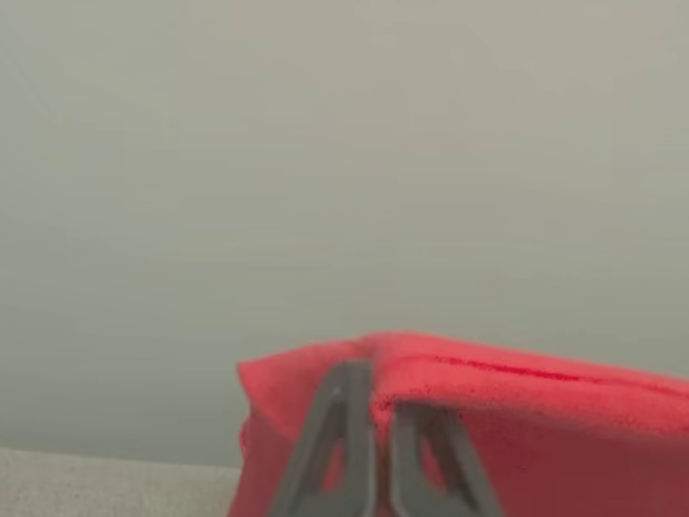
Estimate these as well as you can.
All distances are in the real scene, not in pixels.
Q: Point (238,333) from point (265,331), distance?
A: The distance separating point (238,333) and point (265,331) is roughly 1.6 cm.
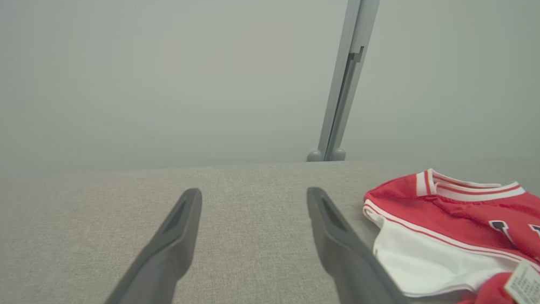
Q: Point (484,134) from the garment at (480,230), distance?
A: The distance separating point (484,134) and the garment at (480,230) is roughly 77.2 cm.
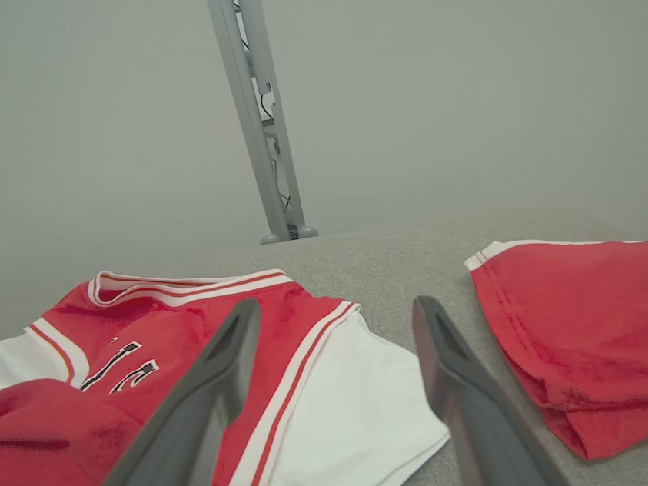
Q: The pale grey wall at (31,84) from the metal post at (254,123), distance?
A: The distance separating the pale grey wall at (31,84) and the metal post at (254,123) is roughly 34.4 cm.
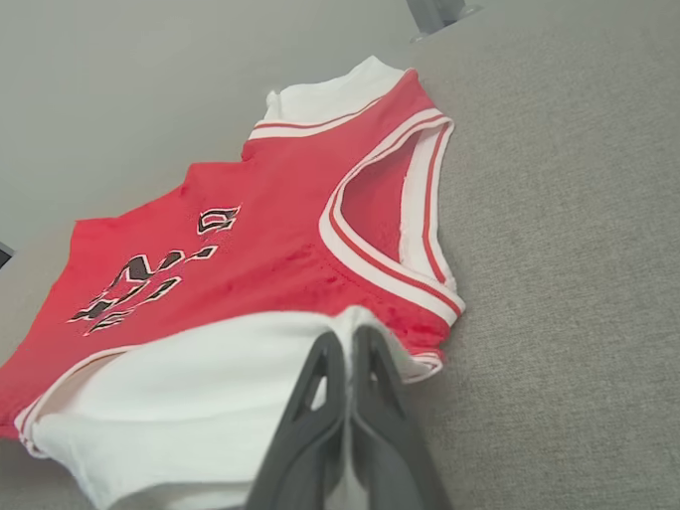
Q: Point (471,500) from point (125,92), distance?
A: The distance separating point (471,500) and point (125,92) is roughly 81.7 cm.
